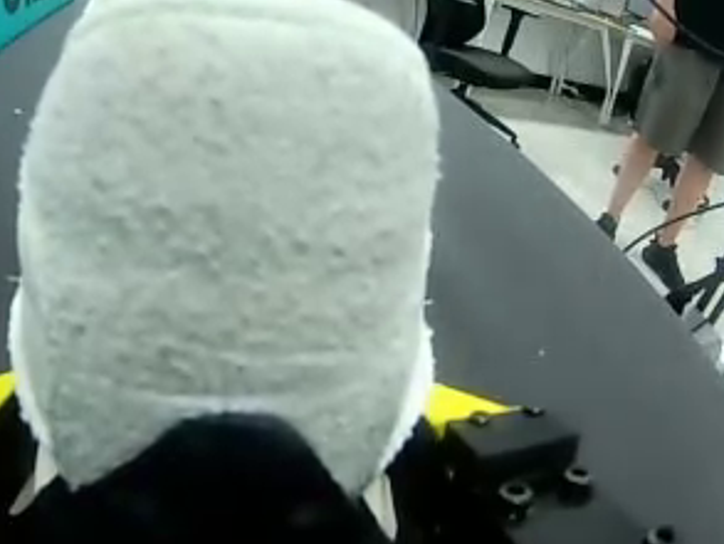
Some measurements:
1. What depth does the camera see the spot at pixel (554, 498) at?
7.3 centimetres from the camera.
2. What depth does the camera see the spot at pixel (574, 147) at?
290.1 centimetres from the camera.
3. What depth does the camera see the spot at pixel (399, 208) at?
6.7 centimetres from the camera.
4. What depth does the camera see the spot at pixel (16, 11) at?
35.9 centimetres from the camera.
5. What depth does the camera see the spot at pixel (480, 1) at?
238.6 centimetres from the camera.
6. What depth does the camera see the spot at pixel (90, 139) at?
5.3 centimetres from the camera.
